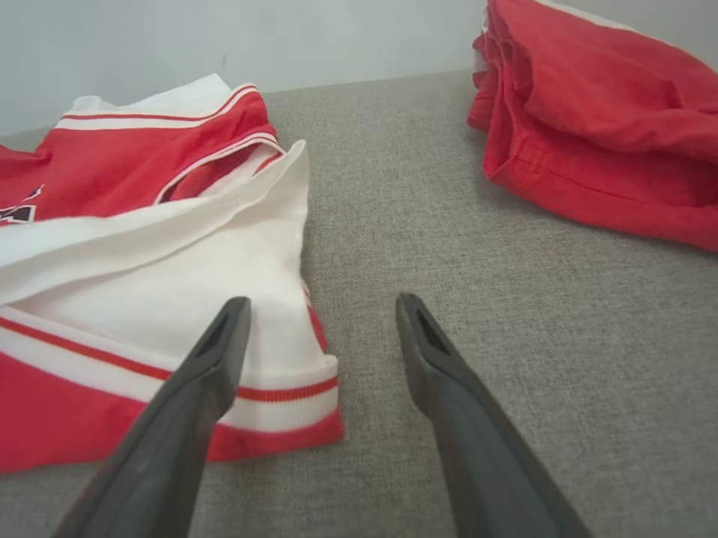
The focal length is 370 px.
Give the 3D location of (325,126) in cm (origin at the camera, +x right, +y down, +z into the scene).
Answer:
(-2.4, -10.1, 25.8)

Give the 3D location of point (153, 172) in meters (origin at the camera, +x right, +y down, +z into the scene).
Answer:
(-0.117, -0.055, 0.200)

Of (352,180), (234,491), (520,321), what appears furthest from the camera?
(352,180)

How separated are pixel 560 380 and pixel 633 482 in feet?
0.11

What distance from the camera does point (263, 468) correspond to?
11.2 cm

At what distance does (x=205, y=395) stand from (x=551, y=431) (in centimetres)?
10.3

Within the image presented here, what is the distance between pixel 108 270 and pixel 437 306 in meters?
0.12

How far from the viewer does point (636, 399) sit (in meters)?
0.12

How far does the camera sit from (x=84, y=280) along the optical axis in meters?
0.12

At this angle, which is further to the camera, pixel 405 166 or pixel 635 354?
pixel 405 166

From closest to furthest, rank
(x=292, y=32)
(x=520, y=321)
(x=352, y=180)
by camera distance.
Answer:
(x=520, y=321), (x=352, y=180), (x=292, y=32)

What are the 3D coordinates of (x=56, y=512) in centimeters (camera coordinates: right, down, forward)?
(-9.5, 7.7, 10.6)

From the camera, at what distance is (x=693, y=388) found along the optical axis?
4.87 inches

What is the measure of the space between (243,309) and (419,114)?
0.716 feet

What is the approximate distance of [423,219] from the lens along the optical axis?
0.584 feet

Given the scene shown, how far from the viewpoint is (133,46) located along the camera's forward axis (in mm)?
447

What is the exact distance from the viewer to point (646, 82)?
0.652 ft

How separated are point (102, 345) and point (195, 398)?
0.223 ft

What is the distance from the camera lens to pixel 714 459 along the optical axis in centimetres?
11.0

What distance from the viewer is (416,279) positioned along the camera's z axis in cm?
15.4

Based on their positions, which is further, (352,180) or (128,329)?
(352,180)

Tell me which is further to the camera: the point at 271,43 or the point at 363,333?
the point at 271,43

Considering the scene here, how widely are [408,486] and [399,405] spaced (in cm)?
2.3
